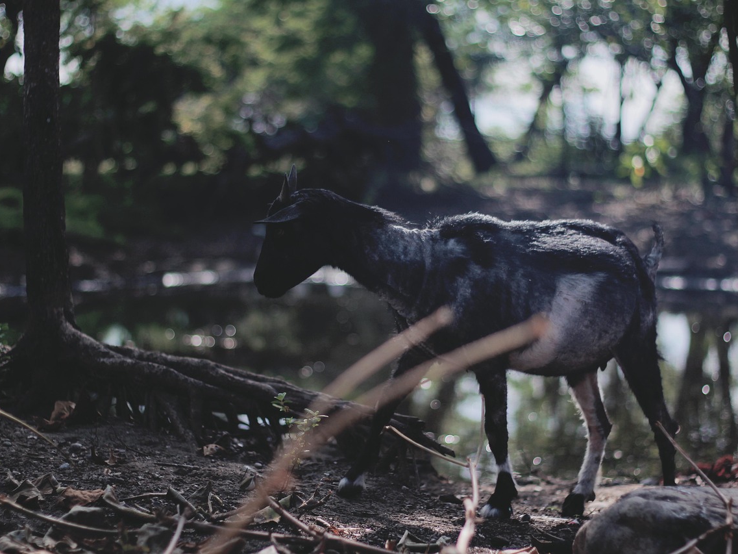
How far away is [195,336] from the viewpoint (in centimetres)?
1385

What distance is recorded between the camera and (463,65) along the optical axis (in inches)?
1572

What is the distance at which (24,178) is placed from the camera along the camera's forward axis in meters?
6.68

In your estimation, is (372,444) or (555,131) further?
(555,131)

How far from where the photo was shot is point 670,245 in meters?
22.0

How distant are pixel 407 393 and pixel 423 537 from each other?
1384 millimetres

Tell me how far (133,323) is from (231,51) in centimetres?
1627

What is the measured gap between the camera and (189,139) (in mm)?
23678

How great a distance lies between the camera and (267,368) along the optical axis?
39.3 feet

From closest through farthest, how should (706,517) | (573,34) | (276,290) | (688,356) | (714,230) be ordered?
(706,517) < (276,290) < (688,356) < (714,230) < (573,34)

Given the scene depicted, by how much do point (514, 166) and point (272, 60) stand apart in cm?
1254

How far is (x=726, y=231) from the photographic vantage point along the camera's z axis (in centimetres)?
2269

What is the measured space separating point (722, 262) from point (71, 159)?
1999 cm

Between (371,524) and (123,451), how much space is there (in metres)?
2.11

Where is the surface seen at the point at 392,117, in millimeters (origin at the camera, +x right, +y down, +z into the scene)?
(886, -6051, 28737)

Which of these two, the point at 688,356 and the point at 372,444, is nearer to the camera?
the point at 372,444

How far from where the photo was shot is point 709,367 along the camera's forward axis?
12.7 meters

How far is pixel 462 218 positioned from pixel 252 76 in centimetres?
3235

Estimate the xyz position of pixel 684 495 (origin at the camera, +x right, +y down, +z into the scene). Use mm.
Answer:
(1808, 1254, 4358)

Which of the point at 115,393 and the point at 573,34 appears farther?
the point at 573,34

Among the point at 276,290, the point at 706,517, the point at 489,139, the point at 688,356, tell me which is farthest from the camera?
the point at 489,139

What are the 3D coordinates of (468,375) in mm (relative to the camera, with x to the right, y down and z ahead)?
(1738, 1705, 13162)

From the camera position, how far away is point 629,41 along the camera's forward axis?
27420 millimetres
